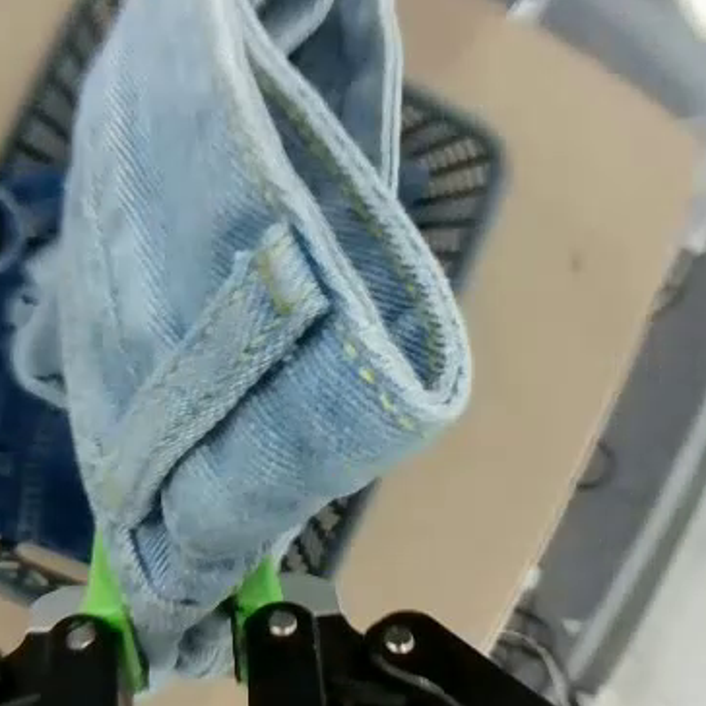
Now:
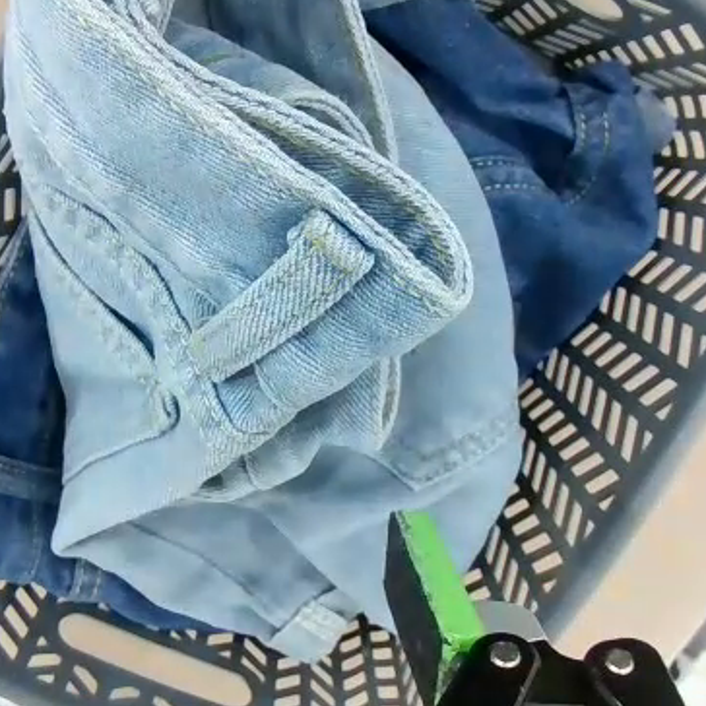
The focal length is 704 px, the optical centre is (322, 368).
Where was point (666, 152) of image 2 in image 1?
[425, 195]
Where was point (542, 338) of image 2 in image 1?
hidden
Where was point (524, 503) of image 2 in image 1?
hidden
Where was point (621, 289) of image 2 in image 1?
hidden
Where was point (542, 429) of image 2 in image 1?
hidden
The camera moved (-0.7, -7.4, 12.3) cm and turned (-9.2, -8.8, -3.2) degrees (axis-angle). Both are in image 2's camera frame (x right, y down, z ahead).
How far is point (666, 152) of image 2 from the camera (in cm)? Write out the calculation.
Same point in image 1: (425, 195)
Lens distortion: too large to triangulate
Depth by eye ≈ 24.8 cm
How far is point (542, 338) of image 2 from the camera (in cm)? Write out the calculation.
Same point in image 1: hidden, so can't triangulate
Depth by eye ≈ 26.5 cm
